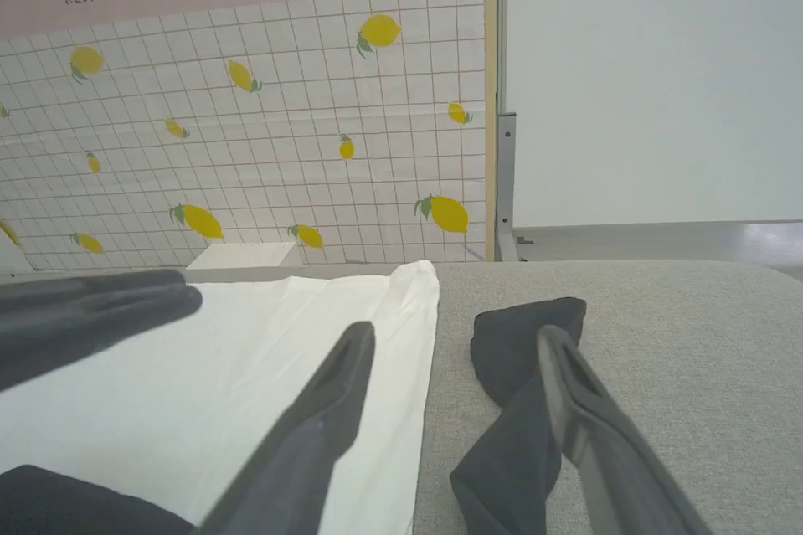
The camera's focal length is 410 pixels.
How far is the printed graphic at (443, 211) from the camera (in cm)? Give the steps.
True size: about 10.9 cm
Edges: (422, 199), (467, 225)
Size in the image = sqrt((467 - 422)^2 + (225 - 199)^2) = 52 px
Depth = focal length * true size / size in the image = 410 * 10.9 / 52 = 85.9 cm
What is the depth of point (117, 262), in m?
0.990
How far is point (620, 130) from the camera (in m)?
0.902
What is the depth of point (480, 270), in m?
0.416
